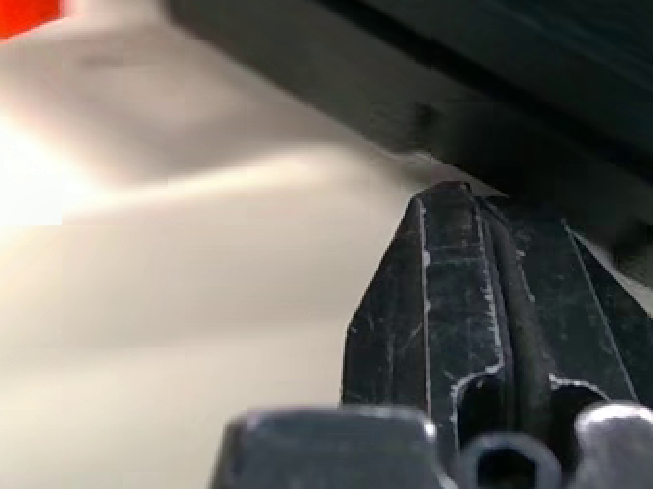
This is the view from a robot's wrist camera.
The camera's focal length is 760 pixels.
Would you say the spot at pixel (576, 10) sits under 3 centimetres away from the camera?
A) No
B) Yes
A)
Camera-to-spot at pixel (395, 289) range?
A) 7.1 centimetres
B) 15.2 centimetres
A)
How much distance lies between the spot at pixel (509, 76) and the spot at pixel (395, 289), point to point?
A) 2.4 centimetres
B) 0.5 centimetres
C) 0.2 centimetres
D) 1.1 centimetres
A)
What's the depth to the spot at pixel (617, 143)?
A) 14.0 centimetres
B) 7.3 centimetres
B)
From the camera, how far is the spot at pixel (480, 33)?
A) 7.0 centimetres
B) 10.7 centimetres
A)
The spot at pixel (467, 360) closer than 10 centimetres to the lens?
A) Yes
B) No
A)
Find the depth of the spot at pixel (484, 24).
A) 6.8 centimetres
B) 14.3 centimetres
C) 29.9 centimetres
A)
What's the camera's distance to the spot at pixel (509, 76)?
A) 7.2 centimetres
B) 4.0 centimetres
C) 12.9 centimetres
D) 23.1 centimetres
A)
